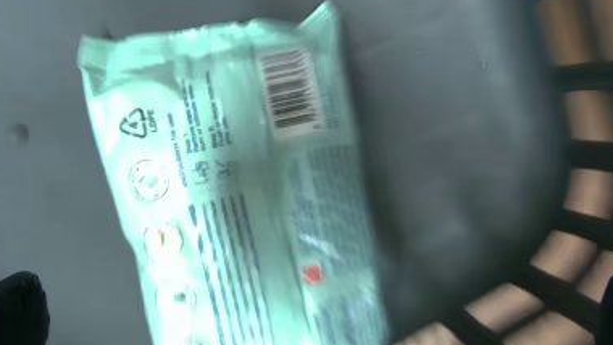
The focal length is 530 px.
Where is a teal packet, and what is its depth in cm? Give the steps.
Location: (221, 108)
Opposite edges: (122, 232), (363, 193)
Size in pixels = √((363 - 122)² + (232 - 193)²) = 244 px
True size ≈ 7.8 cm
Depth = focal length × true size / size in pixels = 530 × 7.8 / 244 = 16.9 cm
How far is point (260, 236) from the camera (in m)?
0.17
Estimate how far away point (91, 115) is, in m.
0.17
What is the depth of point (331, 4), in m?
0.19
